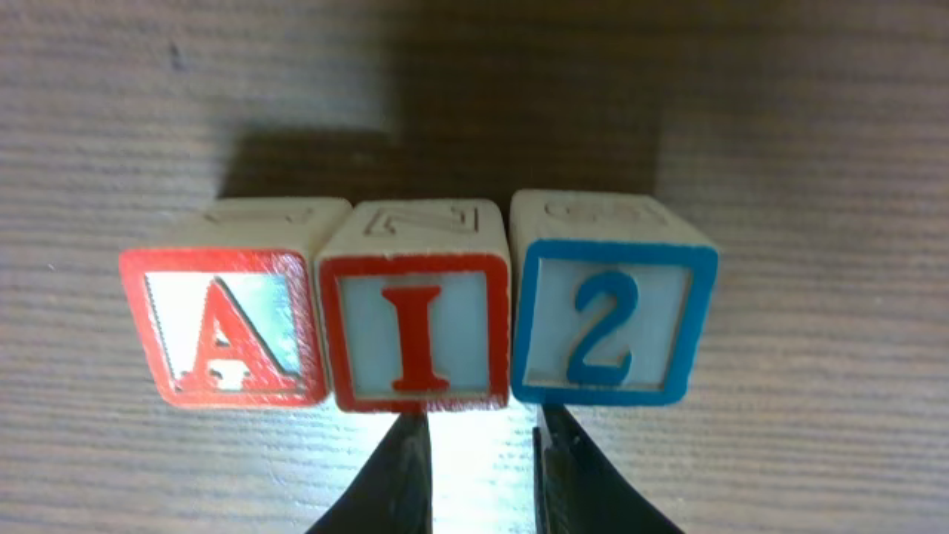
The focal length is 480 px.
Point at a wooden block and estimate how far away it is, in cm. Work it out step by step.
Position in the image: (412, 264)
Edge pixels: (322, 306), (509, 306)
Apparent size = 509 - 322 = 187 px
Real size ~ 2.8 cm
Depth = focal length * real size / apparent size = 480 * 2.8 / 187 = 7.2 cm
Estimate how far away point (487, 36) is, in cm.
8.7
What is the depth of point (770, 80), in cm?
8.9
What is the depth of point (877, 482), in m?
0.123
